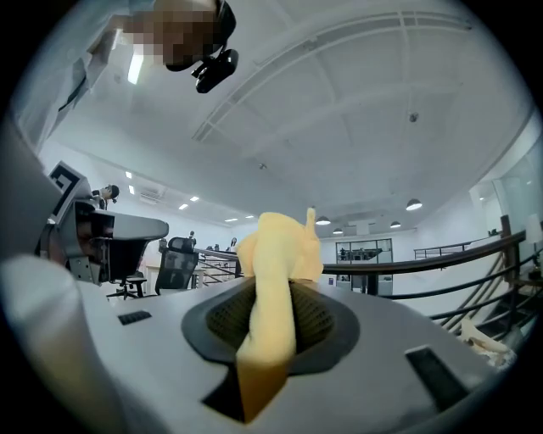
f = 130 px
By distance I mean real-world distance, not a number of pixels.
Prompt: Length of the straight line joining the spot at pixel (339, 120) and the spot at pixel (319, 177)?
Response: About 195cm.

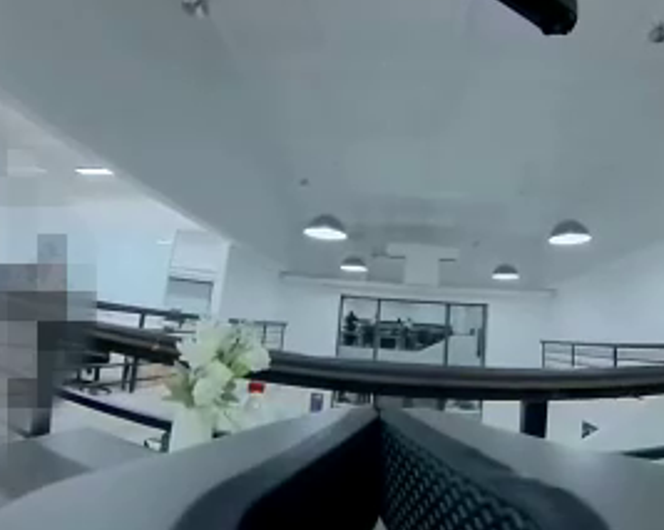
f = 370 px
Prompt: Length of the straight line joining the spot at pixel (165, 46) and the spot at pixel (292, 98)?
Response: About 142cm.

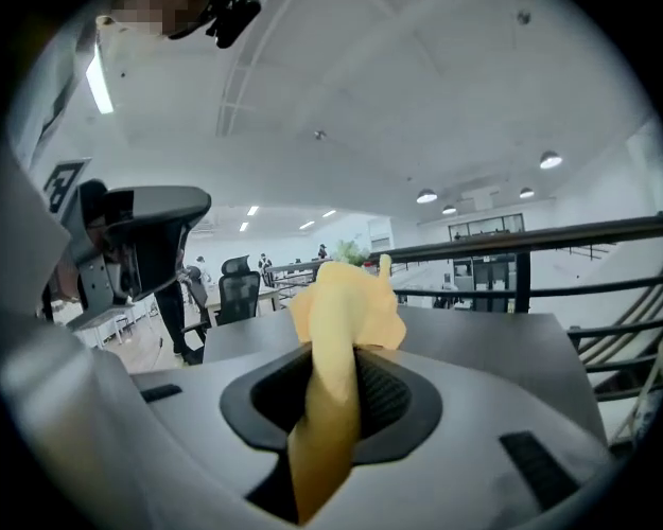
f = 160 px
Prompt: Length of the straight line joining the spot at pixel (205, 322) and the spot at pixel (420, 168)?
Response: About 561cm.

